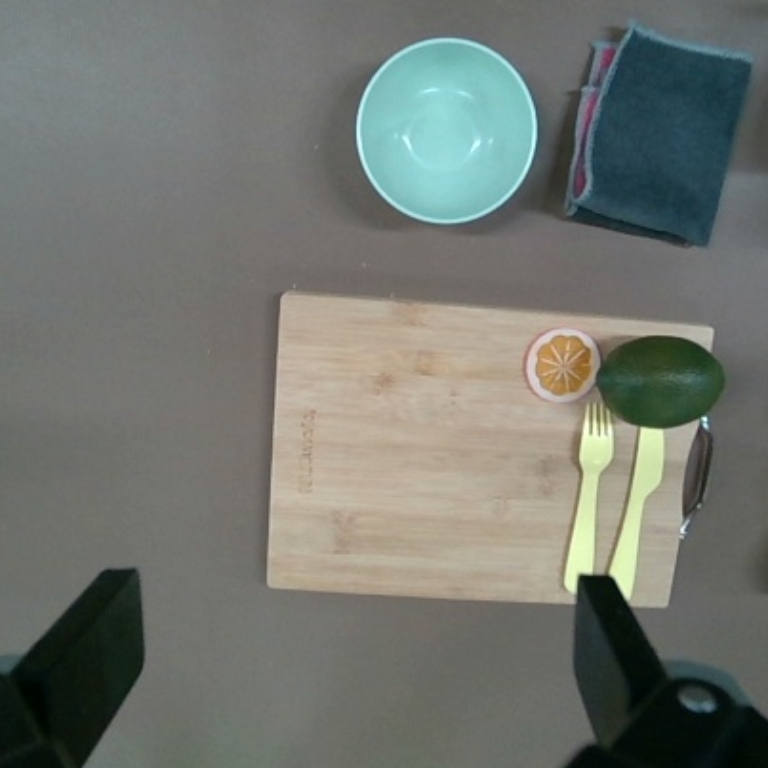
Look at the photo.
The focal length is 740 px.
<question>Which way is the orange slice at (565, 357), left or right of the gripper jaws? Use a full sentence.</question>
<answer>The orange slice at (565, 357) lies to the gripper's right.</answer>
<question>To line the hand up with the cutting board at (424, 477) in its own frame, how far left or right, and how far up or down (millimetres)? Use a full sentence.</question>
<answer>Aligning the claw with the cutting board at (424, 477) in the tool frame takes 22 millimeters to the right and 108 millimeters down.</answer>
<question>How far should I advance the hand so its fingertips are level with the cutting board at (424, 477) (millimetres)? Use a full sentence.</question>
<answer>Projected onto the approach axis, the distance from the fingertips to the cutting board at (424, 477) comes to 402 millimeters.</answer>
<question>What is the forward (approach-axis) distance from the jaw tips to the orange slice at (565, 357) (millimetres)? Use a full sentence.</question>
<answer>Moving straight along its axis, the tool tip reaches the level of the orange slice at (565, 357) after 395 millimeters.</answer>
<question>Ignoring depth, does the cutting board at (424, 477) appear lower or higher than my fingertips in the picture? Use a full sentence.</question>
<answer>The cutting board at (424, 477) is higher in the picture.</answer>
